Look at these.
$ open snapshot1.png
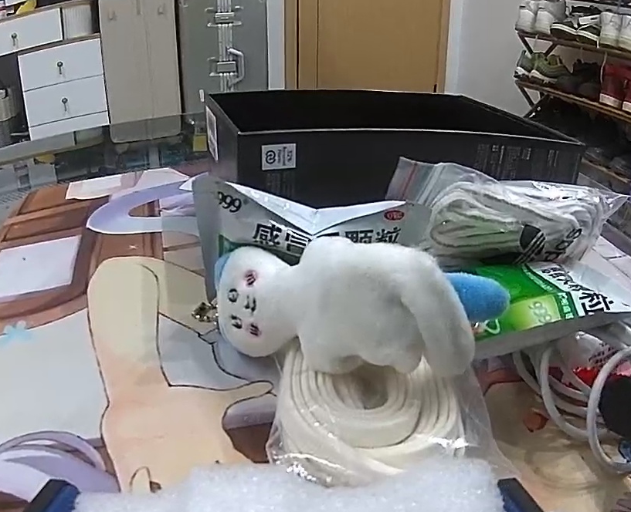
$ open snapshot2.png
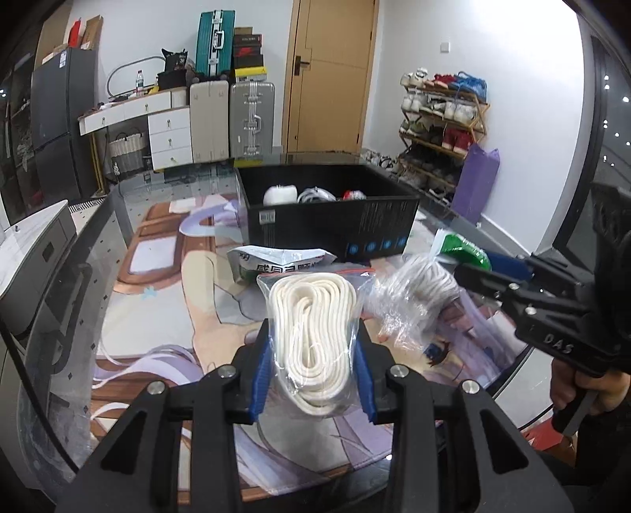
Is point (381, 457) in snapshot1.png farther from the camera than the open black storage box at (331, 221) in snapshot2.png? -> no
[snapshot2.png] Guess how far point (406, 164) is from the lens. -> roughly 1.765 m
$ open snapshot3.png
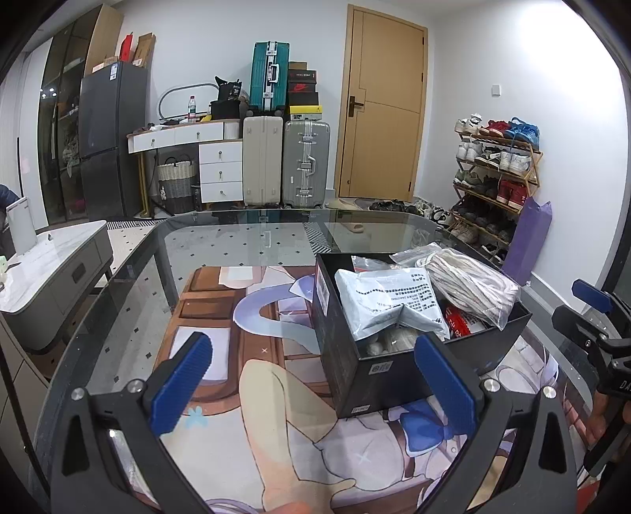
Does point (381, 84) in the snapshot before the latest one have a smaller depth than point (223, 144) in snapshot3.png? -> no
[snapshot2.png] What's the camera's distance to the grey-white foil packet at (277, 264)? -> roughly 0.159 m
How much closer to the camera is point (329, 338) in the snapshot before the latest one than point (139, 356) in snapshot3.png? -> 0.066 m
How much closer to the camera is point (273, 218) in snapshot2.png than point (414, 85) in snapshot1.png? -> 2.421 m
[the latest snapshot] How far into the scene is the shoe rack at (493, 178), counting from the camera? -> roughly 1.304 m
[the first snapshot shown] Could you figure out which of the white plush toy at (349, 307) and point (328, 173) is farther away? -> point (328, 173)
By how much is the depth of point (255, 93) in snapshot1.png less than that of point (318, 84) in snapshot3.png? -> 1.547 m
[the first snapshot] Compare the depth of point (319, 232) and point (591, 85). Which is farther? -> point (591, 85)
